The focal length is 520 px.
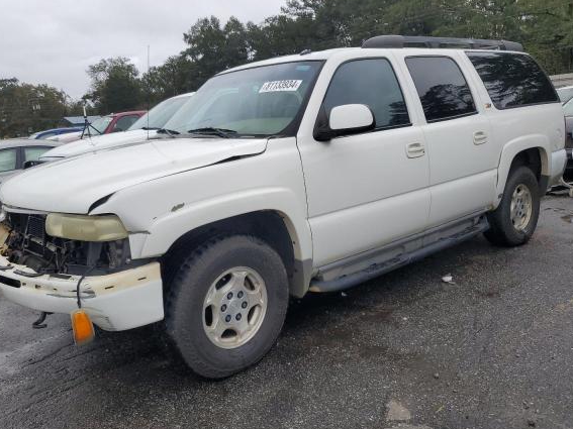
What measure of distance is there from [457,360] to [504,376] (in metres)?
0.28

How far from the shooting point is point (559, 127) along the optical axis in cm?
554

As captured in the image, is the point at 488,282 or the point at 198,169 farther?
the point at 488,282

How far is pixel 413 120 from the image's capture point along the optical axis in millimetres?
3979

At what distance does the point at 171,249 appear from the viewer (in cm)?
290

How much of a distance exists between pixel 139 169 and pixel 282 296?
3.80 ft

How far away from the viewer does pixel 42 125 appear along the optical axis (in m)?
77.0

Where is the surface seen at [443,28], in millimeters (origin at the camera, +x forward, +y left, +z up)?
(41545, -12510, 14858)

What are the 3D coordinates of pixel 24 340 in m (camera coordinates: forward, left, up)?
(3.87, 1.98, -0.95)

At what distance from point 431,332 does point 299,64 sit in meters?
2.10

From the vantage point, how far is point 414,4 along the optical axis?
44287mm

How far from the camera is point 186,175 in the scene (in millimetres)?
2722

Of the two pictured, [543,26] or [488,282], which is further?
[543,26]

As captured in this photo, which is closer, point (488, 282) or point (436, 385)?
point (436, 385)

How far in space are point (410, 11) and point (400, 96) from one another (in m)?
45.3

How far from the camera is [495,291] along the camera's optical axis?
425 cm

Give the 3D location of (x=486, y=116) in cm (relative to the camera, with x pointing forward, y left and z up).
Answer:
(462, -178, 87)

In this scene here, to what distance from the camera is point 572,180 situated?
29.7ft

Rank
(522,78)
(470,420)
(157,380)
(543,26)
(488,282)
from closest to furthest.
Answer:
(470,420)
(157,380)
(488,282)
(522,78)
(543,26)

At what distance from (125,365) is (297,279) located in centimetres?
125

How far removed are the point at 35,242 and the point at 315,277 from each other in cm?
174

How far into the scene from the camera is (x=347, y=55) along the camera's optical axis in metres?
3.70

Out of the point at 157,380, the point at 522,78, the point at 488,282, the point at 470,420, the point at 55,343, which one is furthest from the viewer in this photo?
the point at 522,78
